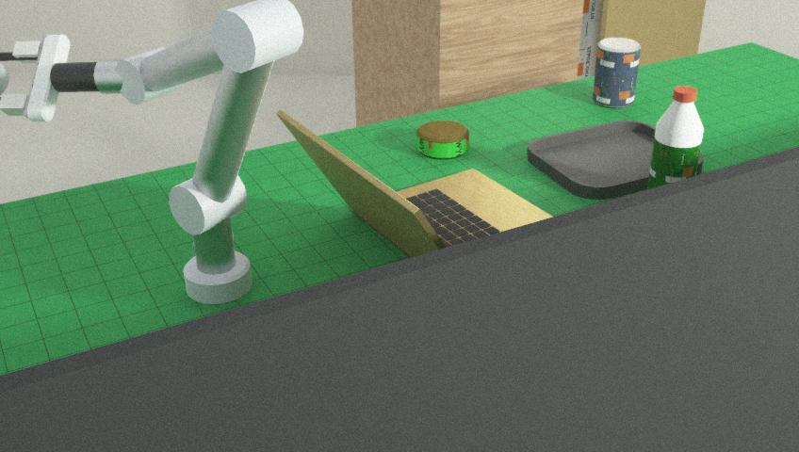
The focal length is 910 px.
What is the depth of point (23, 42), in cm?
127.7
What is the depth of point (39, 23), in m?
3.89
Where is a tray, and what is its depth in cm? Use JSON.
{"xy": [598, 158], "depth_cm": 143.6}
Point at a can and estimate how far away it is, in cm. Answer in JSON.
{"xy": [616, 72], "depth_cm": 158.6}
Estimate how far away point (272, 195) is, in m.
1.34
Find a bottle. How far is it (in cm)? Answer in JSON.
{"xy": [676, 140], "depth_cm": 122.3}
